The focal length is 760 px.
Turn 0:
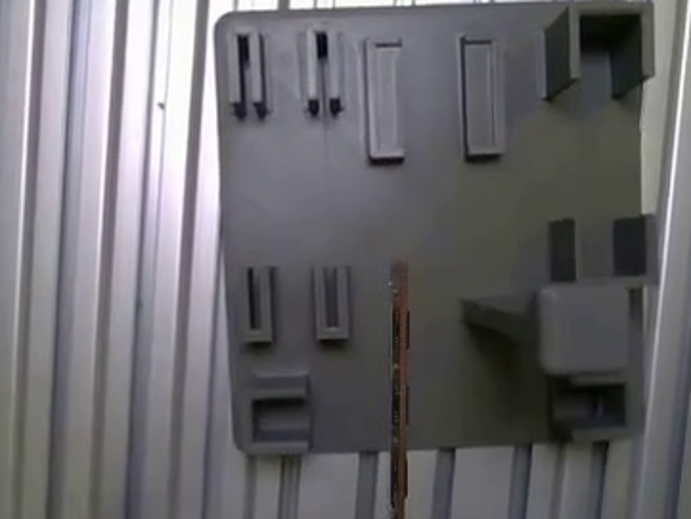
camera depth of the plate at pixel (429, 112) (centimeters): 37.3
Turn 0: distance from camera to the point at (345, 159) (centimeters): 37.2
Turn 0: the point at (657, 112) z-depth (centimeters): 38.5
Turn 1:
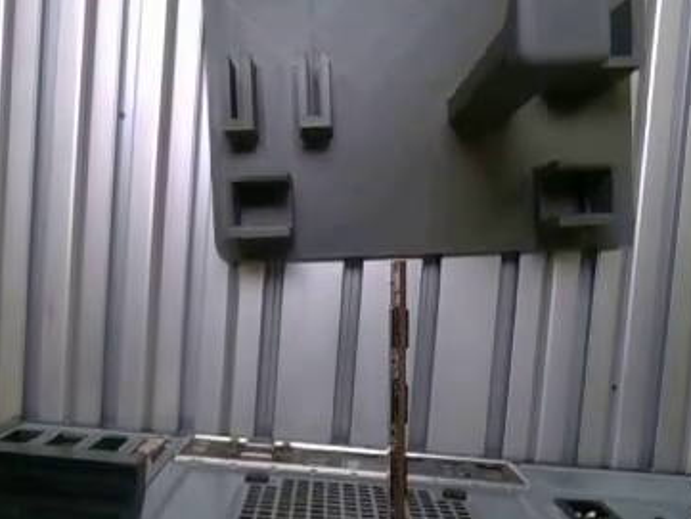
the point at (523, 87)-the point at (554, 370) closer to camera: point at (523, 87)
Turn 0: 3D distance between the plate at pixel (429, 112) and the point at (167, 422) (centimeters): 20.0
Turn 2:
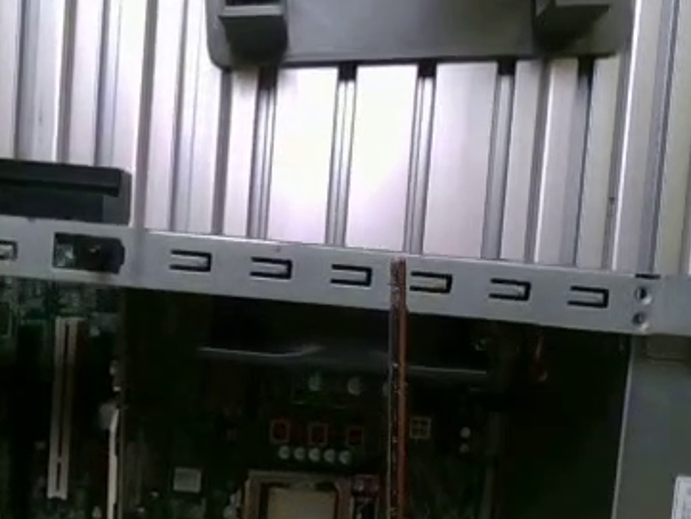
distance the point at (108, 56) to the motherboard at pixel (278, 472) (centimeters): 21.9
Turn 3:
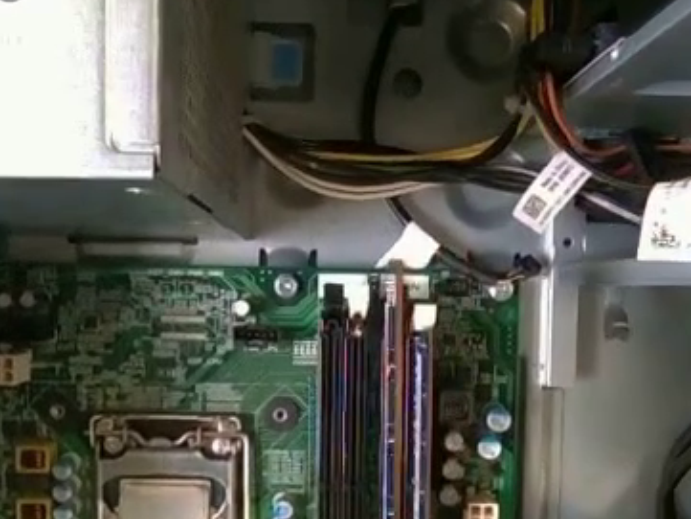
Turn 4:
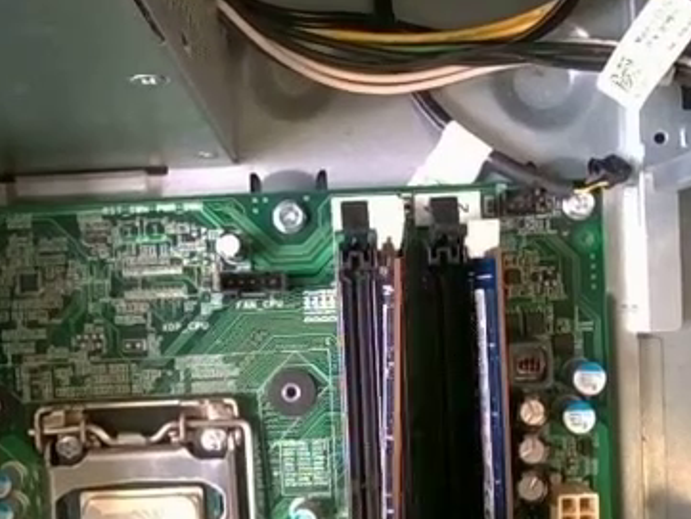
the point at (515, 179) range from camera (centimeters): 19.0
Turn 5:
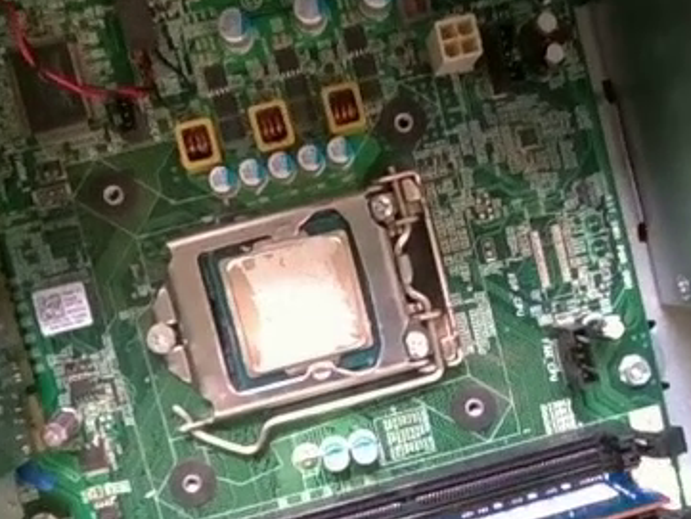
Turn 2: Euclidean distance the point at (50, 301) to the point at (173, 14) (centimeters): 15.2
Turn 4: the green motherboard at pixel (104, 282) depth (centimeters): 18.6
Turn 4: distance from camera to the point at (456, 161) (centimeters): 19.3
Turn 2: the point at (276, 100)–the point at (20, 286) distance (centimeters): 15.4
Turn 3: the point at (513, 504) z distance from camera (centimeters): 25.7
